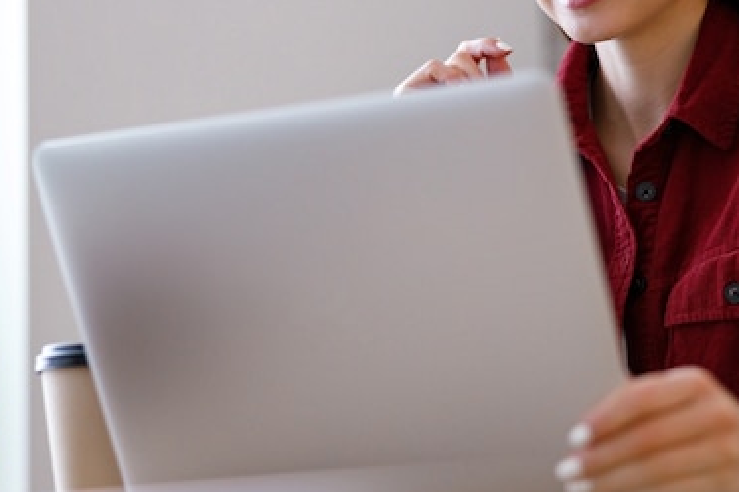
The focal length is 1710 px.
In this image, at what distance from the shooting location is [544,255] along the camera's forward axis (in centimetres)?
72

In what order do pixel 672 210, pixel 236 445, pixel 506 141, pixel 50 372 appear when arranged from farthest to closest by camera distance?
pixel 672 210 → pixel 50 372 → pixel 236 445 → pixel 506 141

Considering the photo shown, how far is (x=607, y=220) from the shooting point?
4.77ft

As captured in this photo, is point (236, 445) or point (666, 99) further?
point (666, 99)

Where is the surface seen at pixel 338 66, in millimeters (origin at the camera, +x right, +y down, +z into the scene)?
(-55, -320, 3032)

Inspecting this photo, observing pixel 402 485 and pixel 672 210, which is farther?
pixel 672 210

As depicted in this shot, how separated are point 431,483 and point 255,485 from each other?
90 millimetres

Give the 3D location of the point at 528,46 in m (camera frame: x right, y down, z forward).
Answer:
(0.31, -0.39, 3.31)

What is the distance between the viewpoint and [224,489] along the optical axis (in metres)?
0.85

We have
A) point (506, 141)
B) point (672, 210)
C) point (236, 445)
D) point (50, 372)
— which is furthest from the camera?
point (672, 210)

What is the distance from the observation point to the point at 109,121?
2.71 metres

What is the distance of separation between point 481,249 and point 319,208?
8 cm

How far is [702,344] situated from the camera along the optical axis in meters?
1.35

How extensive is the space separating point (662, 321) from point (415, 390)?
25.1 inches

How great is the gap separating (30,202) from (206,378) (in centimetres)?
181

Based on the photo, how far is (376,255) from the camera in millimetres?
755

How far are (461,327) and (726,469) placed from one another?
131mm

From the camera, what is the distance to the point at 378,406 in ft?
2.58

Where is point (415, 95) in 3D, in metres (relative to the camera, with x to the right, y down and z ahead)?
(0.02, -0.06, 0.72)

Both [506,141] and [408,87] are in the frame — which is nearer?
[506,141]

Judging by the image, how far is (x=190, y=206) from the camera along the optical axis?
799 mm

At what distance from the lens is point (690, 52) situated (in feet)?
4.95

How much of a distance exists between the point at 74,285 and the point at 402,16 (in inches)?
91.8
